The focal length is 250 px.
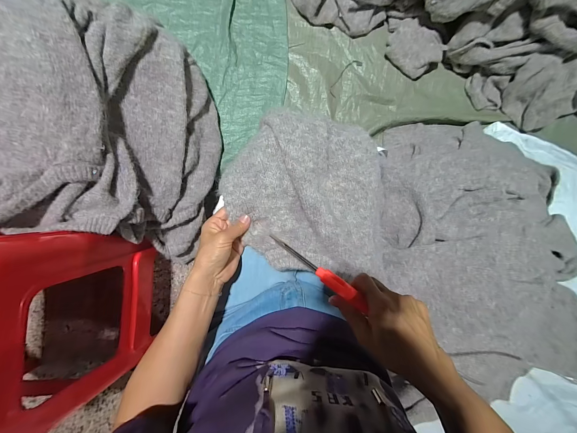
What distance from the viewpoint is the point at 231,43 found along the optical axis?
0.81 meters

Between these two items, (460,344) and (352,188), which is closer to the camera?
(352,188)

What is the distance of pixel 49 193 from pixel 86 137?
4.98 inches

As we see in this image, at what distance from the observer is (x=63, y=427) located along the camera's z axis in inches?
26.93

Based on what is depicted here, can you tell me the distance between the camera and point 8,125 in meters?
0.44

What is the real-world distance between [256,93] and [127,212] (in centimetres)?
54.6

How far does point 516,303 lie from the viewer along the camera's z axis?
1.925 feet

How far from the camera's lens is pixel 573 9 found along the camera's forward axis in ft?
2.24

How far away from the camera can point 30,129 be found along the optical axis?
451 millimetres

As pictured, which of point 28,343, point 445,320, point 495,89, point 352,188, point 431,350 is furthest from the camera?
point 495,89

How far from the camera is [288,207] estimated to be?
1.344ft

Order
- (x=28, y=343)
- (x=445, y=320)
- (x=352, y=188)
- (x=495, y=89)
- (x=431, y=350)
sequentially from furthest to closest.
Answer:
1. (x=495, y=89)
2. (x=28, y=343)
3. (x=445, y=320)
4. (x=352, y=188)
5. (x=431, y=350)

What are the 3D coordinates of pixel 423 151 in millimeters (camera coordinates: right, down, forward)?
(422, -203, 771)

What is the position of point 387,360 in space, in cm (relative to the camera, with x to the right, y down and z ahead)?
(11.1, 16.0, 27.6)

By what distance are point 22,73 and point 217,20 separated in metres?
0.59

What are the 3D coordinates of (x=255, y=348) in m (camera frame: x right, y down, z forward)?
(-0.045, 0.177, 0.333)

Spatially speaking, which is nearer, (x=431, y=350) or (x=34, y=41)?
(x=431, y=350)

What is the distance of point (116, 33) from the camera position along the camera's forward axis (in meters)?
0.53

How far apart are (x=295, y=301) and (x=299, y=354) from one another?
0.09 m

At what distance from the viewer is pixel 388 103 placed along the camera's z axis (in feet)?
2.83

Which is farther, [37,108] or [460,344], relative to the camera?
[460,344]

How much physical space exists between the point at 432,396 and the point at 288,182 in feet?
1.05

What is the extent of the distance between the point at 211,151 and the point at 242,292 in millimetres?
478
